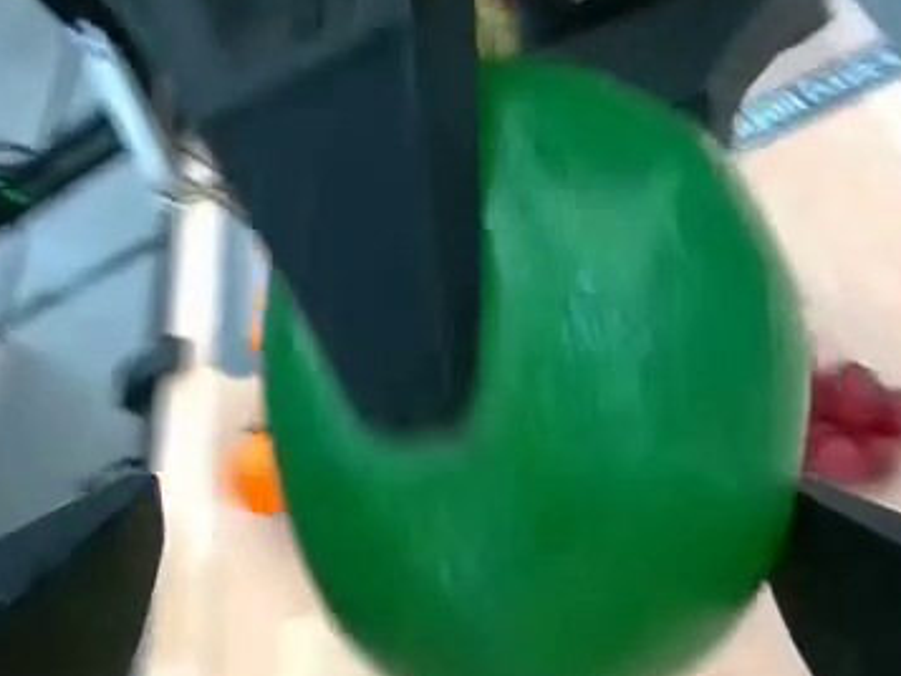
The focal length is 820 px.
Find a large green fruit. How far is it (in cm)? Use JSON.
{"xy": [538, 548], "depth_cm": 7.8}
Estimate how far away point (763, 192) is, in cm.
36.1
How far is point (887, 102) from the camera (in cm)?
35.0
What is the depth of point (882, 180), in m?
0.334
